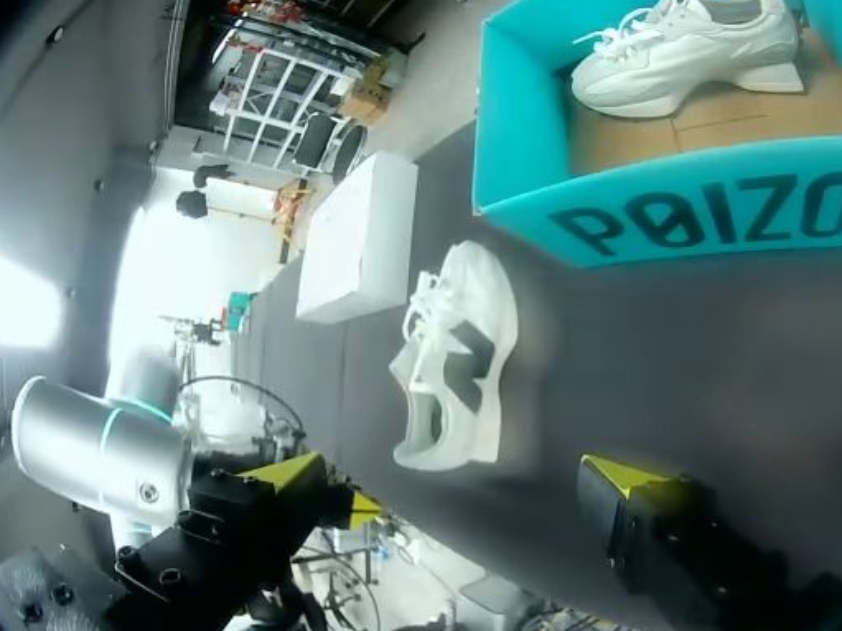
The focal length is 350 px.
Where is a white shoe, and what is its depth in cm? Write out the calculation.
Pixel: (462, 322)
Opposite edges: (434, 470), (471, 242)
Size in the image = √((471 − 434)² + (470 − 242)²) = 231 px
Physical size ≈ 28.0 cm
Depth = focal length × physical size ÷ size in the image = 350 × 28.0 ÷ 231 = 42.4 cm
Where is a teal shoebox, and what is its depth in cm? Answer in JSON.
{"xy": [524, 165], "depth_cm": 30.5}
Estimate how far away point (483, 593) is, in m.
1.003
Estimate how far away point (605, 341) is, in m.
0.329
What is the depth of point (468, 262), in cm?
42.0
